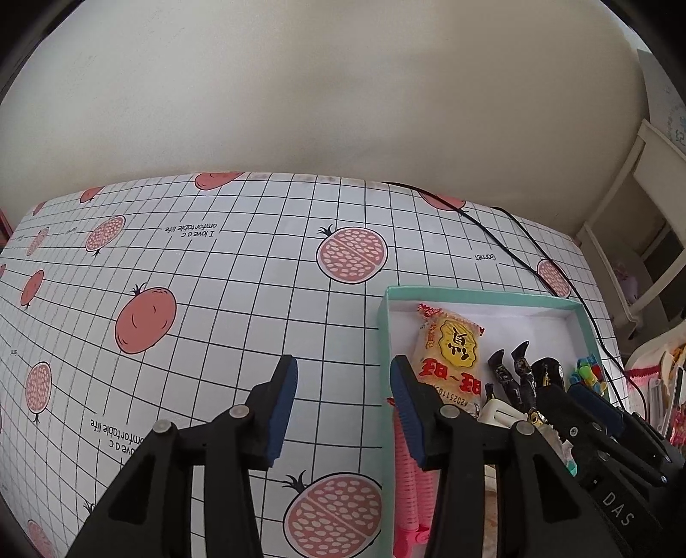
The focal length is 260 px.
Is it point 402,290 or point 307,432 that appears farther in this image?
point 402,290

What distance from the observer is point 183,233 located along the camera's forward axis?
0.734ft

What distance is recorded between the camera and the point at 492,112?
0.236 meters

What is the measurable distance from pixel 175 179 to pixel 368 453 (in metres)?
0.369

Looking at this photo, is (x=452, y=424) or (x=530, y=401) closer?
(x=452, y=424)

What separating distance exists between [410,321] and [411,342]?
16 millimetres

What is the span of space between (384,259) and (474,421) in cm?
17.2

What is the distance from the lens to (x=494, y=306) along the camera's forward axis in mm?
192

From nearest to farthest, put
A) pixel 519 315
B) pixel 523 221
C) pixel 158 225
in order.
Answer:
1. pixel 519 315
2. pixel 158 225
3. pixel 523 221

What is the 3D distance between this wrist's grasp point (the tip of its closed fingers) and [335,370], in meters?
0.041

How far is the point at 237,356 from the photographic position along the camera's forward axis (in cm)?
16.6

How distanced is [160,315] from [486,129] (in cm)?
41.9

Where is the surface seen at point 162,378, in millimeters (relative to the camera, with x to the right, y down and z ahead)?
(-128, 59, 149)

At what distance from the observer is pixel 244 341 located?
6.82 inches

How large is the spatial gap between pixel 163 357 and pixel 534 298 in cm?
30.6

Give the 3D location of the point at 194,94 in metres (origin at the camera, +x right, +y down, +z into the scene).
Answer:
(-0.196, -0.267, 0.232)

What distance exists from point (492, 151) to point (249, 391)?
39.6 centimetres

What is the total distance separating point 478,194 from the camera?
344mm

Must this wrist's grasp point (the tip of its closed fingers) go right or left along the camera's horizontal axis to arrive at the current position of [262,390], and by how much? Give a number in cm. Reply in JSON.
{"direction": "left", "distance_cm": 2.6}

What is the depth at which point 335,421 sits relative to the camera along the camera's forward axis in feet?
0.493

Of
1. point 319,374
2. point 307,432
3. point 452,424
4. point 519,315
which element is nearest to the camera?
point 452,424

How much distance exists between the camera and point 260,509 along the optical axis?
113mm

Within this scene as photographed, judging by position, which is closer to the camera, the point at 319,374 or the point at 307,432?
the point at 307,432

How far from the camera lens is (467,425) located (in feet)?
0.219

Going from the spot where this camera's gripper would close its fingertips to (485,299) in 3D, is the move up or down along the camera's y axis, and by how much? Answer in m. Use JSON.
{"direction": "up", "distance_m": 0.031}

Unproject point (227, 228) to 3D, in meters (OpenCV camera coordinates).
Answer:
(-0.109, -0.064, 0.230)

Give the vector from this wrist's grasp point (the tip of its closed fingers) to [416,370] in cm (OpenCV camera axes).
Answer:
(4.1, 0.7, 0.7)
